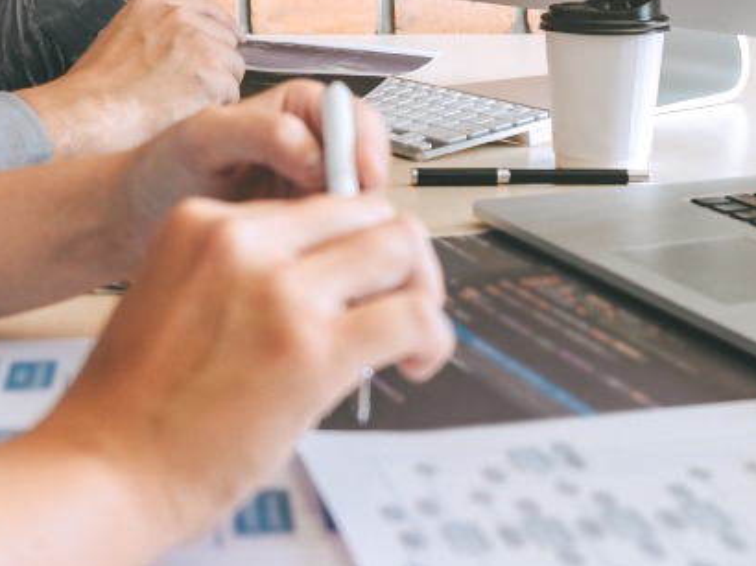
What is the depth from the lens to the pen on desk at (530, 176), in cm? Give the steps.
Edges: (412, 176), (647, 176)
Real size across the view ≈ 15.2 cm
Apparent size = 647 − 412 = 235 px
Focal length ≈ 1400 px
Depth = focal length × real size ÷ apparent size = 1400 × 15.2 ÷ 235 = 90.6 cm
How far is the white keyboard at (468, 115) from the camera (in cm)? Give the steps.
Edges: (366, 93), (542, 132)
Real size across the view ≈ 13.5 cm
Apparent size = √((542 − 366)² + (132 − 93)²) = 180 px
Depth = focal length × real size ÷ apparent size = 1400 × 13.5 ÷ 180 = 105.0 cm
